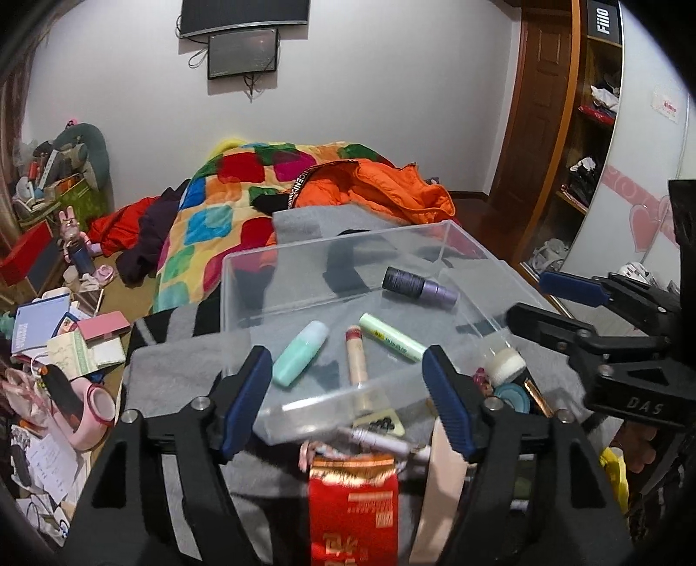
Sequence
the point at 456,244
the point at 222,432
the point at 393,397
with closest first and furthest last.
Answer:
1. the point at 222,432
2. the point at 393,397
3. the point at 456,244

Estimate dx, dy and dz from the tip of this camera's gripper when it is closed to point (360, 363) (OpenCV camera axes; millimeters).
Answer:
(11, 37, 93)

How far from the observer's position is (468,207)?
7.058ft

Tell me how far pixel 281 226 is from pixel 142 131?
5.081ft

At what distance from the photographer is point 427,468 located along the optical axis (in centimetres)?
14.2

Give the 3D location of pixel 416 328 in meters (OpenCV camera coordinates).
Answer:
(0.071, 0.050, 0.272)

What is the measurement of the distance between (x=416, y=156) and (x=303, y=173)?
1.60 meters

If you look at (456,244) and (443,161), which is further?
(443,161)

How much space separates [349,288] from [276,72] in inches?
61.83

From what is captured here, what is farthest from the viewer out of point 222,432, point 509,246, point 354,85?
point 509,246

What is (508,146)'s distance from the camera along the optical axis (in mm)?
1804

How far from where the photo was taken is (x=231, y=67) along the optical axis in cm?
101.1

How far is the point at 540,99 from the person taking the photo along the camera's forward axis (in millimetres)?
1292

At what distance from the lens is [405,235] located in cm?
28.7

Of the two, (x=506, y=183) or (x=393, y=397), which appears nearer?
(x=393, y=397)

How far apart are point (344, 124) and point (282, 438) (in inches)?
71.03

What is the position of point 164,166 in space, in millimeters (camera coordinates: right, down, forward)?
(-1176, -731, 1291)

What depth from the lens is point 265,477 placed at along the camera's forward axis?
148 millimetres

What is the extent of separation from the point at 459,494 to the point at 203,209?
2.491 feet

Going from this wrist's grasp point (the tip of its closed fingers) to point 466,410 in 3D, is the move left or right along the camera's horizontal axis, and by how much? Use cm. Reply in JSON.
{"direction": "right", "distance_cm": 3.7}

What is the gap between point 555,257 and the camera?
1.19 m

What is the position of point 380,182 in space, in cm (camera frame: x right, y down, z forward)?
(6.7, -20.4, 52.1)

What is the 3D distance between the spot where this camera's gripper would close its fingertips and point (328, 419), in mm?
71

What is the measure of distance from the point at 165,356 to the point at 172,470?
0.12 metres

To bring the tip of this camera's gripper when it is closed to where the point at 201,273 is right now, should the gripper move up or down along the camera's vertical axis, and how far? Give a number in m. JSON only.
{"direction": "up", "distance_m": 0.050}

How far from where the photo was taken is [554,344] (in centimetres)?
10.2

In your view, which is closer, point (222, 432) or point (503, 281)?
point (222, 432)
